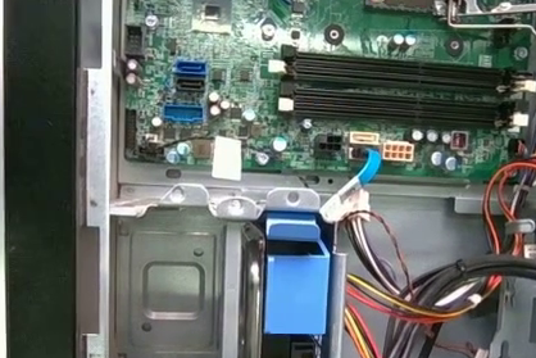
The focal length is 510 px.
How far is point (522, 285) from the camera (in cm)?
28.6
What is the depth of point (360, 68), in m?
0.300
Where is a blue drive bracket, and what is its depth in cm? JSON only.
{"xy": [296, 275], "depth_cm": 16.7}
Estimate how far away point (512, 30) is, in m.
0.308
